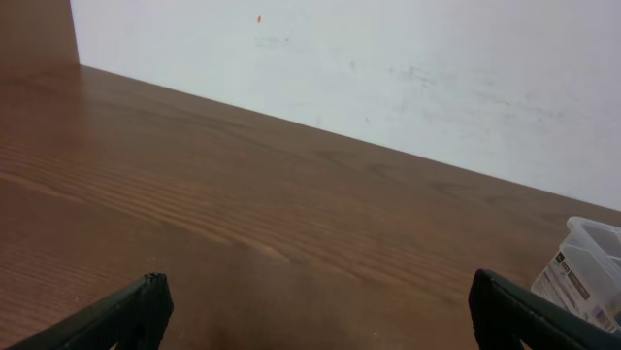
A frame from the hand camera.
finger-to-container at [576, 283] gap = 332 mm
